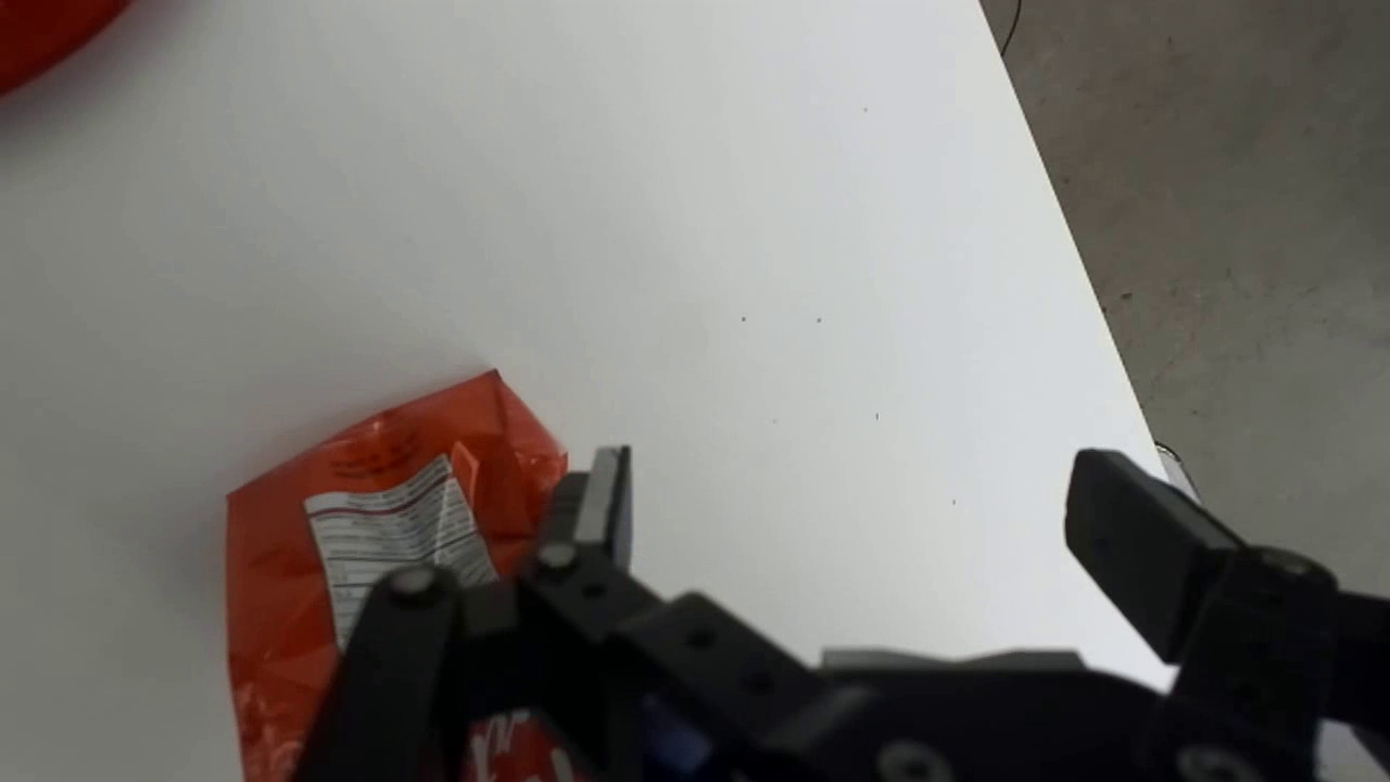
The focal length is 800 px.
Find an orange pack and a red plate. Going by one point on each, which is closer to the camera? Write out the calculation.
Orange pack: at (421, 487), depth: about 25.2 cm
Red plate: at (30, 45), depth: about 22.3 cm
Comparison: 22.3 < 25.2
Answer: red plate
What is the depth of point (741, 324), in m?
0.317
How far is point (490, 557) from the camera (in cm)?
23.5
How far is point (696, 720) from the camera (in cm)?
8.7
